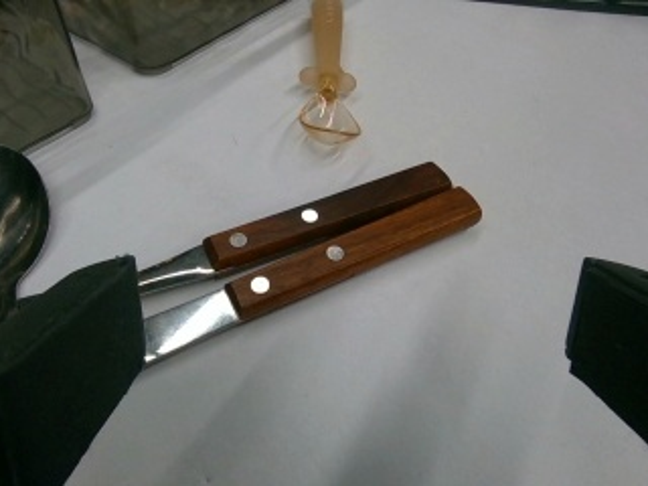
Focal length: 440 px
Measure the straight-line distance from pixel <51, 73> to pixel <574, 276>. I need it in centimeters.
They're about 21.1cm apart.
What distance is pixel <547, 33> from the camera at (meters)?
0.284m from the camera.
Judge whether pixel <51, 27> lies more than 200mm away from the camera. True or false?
False.
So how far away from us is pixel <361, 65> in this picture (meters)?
About 0.236m from the camera.
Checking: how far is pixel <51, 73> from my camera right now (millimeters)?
Maybe 162mm.
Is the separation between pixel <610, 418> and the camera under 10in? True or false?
True.
